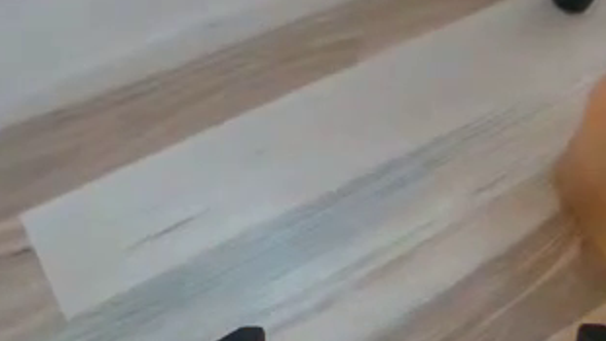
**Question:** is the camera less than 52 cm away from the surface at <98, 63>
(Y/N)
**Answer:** Y.

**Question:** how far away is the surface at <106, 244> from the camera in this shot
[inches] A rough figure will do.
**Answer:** That's 9 in.

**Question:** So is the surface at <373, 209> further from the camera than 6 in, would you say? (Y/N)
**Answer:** Y.

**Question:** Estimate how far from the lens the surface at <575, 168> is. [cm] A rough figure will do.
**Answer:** Depth: 25 cm.

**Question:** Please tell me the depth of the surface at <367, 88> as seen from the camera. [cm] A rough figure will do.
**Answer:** It's 26 cm away.

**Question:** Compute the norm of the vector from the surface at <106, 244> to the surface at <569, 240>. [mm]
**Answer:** Looks like 174 mm.

